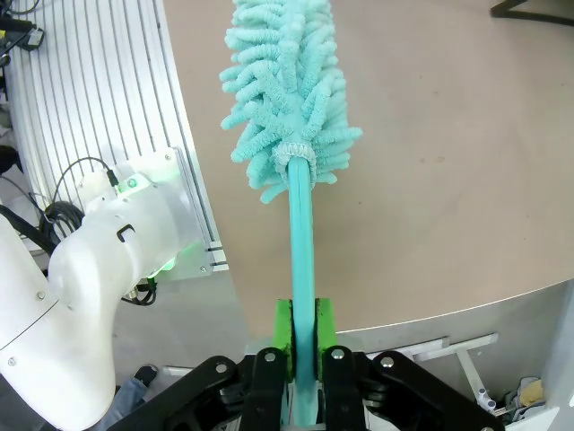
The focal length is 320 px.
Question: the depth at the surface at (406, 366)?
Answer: Its depth is about 95 millimeters.

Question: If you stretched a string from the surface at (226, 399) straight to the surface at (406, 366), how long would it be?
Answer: About 62 millimeters, straight-line.

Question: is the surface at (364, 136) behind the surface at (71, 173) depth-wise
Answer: No.

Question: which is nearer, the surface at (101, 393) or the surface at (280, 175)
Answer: That's the surface at (280, 175).

